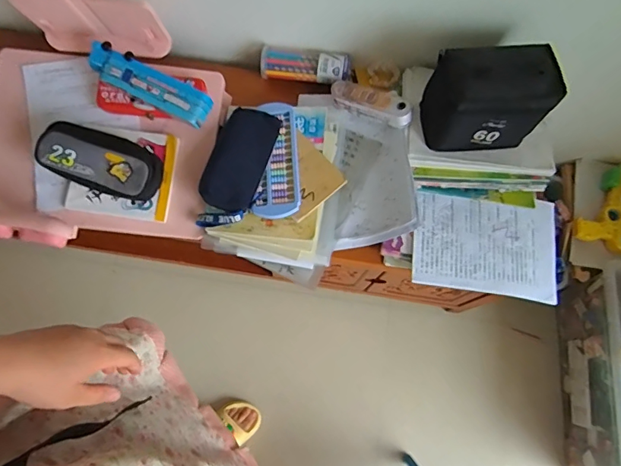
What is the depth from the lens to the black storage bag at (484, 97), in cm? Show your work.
Edges: (421, 96), (565, 96)
Real span across the line of sight: about 26.2 cm
Span in the image = 565 - 421 = 144 px
Focal length: about 450 px
Distance from the camera = focal length * real span / span in the image = 450 * 26.2 / 144 = 81.9 cm
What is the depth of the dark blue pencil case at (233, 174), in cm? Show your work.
Edges: (255, 109), (208, 226)
Real span across the line of sight: about 24.2 cm
Span in the image = sqrt((255 - 208)^2 + (226 - 109)^2) = 126 px
Distance from the camera = focal length * real span / span in the image = 450 * 24.2 / 126 = 86.4 cm
